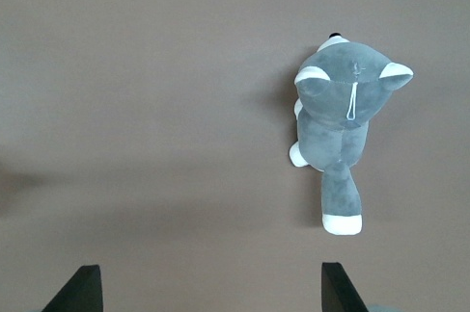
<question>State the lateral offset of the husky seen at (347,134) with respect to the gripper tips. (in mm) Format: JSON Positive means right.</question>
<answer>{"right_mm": 161}</answer>
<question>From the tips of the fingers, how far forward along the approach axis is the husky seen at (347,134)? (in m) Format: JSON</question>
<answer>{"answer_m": 0.336}</answer>
